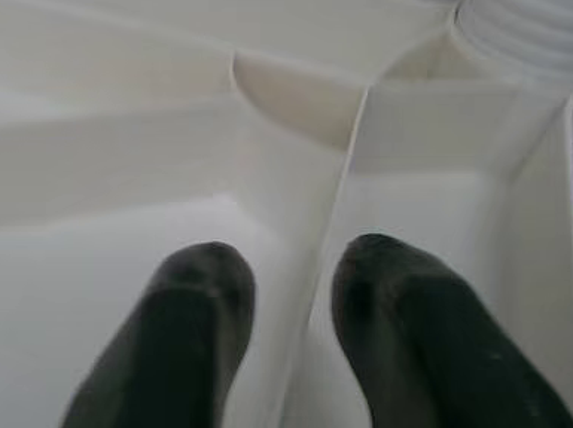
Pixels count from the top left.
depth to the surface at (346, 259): 9.3 cm
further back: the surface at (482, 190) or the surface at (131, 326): the surface at (482, 190)
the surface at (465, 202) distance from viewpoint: 18.6 cm
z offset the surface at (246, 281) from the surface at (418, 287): 2.4 cm
